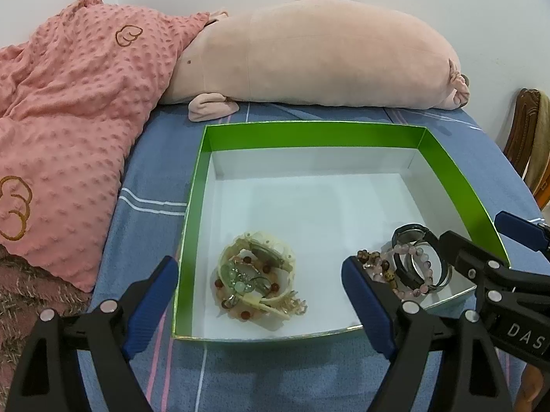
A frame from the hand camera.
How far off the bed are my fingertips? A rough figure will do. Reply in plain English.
The tips are 0.08 m up.
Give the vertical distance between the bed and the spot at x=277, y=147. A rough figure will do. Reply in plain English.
It's 0.04 m up.
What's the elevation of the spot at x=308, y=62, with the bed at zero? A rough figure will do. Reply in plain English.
Its height is 0.09 m.
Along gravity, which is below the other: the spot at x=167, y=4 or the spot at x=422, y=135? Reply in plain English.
It's the spot at x=422, y=135.
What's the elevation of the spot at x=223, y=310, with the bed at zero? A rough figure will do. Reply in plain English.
Its height is 0.00 m.
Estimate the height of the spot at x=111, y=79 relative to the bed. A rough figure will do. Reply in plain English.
It's 0.12 m up.
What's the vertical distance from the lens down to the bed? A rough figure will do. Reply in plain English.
It's 0.20 m up.
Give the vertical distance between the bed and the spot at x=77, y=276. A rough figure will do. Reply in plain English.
Its height is 0.03 m.
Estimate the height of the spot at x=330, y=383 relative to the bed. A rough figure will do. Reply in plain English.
Its height is 0.00 m.
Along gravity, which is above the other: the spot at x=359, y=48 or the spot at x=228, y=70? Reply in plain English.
It's the spot at x=359, y=48.
